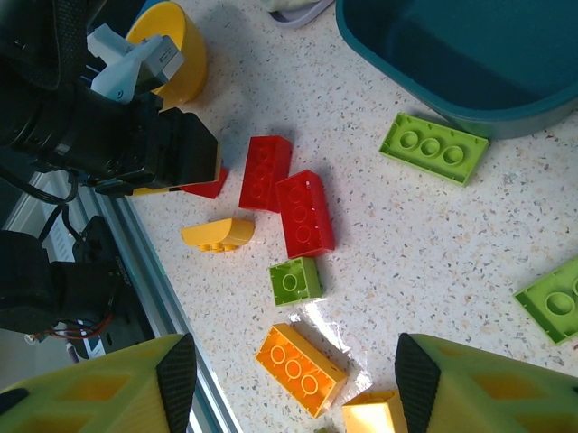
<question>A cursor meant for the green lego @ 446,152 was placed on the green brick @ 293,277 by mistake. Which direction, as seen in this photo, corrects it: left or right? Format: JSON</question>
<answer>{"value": "right"}</answer>
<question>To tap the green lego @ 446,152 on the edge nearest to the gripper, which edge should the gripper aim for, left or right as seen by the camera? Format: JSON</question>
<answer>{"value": "left"}</answer>
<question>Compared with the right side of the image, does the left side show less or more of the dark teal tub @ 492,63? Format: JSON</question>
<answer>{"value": "less"}</answer>
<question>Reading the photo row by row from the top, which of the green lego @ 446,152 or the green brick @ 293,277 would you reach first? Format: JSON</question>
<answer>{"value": "the green lego"}</answer>
